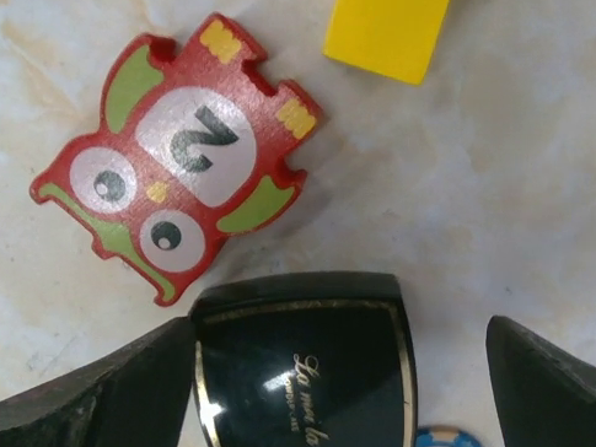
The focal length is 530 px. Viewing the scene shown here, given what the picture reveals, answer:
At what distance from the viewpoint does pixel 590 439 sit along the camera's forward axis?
80 millimetres

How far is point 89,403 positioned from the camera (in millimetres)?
90

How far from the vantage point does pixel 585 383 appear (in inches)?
3.54

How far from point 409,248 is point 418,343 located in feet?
0.108

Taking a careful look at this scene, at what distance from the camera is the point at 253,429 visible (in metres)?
0.152

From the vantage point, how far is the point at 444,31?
143 millimetres

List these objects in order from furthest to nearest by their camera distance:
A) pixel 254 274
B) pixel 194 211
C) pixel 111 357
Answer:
pixel 254 274 → pixel 194 211 → pixel 111 357

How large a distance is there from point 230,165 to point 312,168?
0.089ft

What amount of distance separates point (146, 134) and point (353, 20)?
5.8 cm

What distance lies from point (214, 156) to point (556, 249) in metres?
0.105

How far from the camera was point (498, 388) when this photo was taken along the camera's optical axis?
132 millimetres

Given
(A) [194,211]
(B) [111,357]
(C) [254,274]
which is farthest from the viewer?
(C) [254,274]

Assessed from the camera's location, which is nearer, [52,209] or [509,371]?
[509,371]

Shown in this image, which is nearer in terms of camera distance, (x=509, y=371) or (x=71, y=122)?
(x=509, y=371)

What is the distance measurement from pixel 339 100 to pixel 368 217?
35mm

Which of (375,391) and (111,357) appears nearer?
(111,357)

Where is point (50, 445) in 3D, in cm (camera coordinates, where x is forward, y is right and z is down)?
(7.8, -3.5, 3.2)

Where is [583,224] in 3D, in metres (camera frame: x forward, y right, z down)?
(0.153, 0.087, 0.000)

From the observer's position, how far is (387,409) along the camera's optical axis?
0.486ft

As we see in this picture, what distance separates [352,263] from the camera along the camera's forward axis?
0.537ft

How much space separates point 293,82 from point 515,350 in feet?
0.283

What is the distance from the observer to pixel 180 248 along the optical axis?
0.148m

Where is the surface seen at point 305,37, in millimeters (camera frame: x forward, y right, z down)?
(147, 2, -50)
